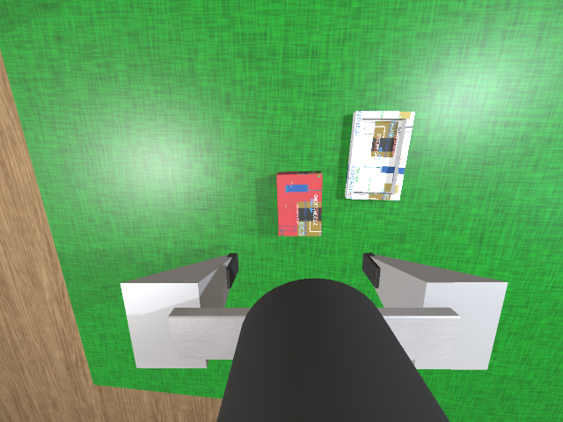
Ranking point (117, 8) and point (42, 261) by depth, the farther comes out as point (42, 261).
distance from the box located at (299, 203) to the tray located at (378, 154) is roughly 12 centimeters
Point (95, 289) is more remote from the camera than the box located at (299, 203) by 11 centimeters.
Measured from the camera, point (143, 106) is 29 centimeters away.
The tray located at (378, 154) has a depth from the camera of 28 centimeters.
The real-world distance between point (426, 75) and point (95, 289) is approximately 60 centimeters.
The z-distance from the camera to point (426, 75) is 26 centimeters.
